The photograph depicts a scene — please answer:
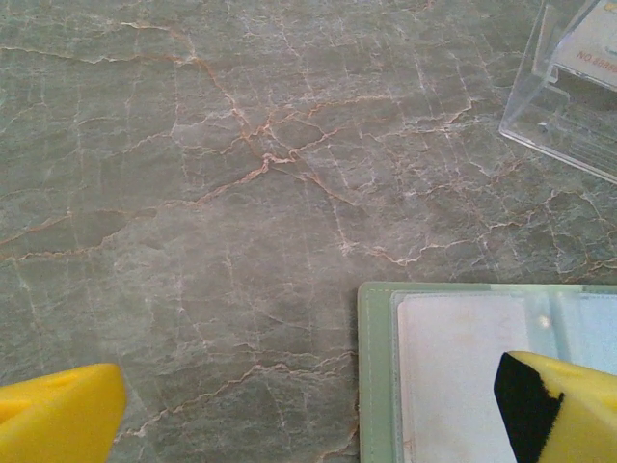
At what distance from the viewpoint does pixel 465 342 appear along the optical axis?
0.492ft

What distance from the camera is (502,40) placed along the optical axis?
200 millimetres

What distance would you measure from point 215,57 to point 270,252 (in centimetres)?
10.2

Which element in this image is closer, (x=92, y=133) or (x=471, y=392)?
(x=471, y=392)

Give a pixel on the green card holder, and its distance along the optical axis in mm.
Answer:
[481, 377], 148 mm

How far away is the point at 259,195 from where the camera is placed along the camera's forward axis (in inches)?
6.69

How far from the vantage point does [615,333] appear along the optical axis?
158 mm

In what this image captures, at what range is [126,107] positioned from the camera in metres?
0.177

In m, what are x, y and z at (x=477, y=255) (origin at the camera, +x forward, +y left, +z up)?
(0.169, -0.078, -0.010)

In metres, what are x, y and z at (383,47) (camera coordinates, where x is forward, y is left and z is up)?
(0.194, -0.041, 0.095)

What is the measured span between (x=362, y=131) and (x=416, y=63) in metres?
0.050

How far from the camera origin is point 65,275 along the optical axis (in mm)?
156

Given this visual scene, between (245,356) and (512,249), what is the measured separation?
0.127m

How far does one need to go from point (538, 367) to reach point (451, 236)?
9.6 centimetres

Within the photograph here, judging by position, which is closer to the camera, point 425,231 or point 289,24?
point 425,231

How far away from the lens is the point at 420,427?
0.143m

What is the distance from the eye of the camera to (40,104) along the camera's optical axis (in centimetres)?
17.5

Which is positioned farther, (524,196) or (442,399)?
(524,196)
